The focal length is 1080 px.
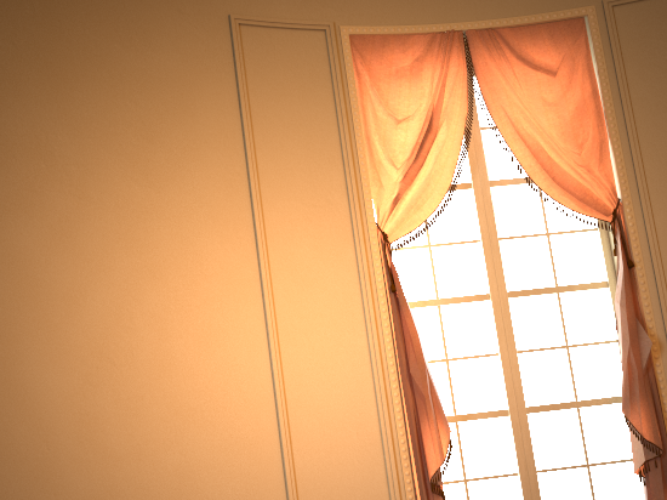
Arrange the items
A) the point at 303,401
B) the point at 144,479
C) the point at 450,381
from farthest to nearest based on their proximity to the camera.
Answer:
the point at 450,381 > the point at 303,401 > the point at 144,479

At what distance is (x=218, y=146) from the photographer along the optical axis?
17.3 ft

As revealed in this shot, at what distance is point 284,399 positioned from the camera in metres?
5.02

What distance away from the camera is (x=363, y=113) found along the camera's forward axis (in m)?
5.67

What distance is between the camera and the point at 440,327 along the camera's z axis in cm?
565

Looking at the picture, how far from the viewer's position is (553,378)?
18.5ft

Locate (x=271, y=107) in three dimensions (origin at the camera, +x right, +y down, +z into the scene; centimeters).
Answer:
(-32, -71, 548)

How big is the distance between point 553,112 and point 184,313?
231 centimetres

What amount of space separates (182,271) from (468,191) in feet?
5.73

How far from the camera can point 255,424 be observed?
493 cm

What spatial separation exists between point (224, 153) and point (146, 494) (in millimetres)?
1715

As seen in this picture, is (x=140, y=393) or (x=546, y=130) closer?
(x=140, y=393)

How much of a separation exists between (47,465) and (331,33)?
8.93 ft

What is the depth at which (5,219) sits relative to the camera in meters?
4.43

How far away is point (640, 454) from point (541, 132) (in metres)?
1.74

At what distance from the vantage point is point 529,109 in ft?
19.2

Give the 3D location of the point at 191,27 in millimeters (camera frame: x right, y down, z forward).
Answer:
(-704, -1090, 5401)

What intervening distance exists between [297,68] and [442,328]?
1.53 meters

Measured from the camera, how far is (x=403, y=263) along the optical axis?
5726 mm

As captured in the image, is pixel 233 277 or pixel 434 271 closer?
pixel 233 277

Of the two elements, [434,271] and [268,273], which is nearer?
[268,273]

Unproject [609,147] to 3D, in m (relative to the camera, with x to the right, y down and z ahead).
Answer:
(1.45, -0.53, 5.77)

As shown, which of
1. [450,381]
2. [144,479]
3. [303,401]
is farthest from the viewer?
[450,381]
